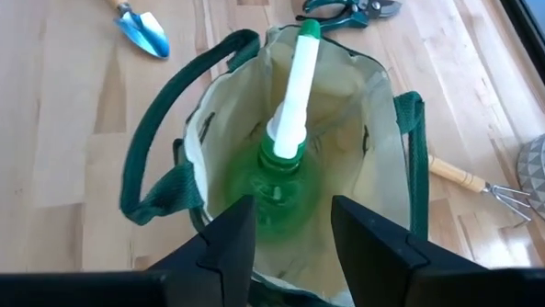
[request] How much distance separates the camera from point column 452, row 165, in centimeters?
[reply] Maybe 35.7cm.
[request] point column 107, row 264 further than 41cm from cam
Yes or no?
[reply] no
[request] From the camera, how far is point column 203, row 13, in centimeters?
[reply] That's 38.3cm.
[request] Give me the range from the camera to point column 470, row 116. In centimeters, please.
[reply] Somewhere near 41.2cm.
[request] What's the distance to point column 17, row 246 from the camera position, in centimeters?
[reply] The depth is 25.7cm.
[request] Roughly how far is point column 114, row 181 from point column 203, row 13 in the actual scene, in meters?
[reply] Looks like 0.238m.
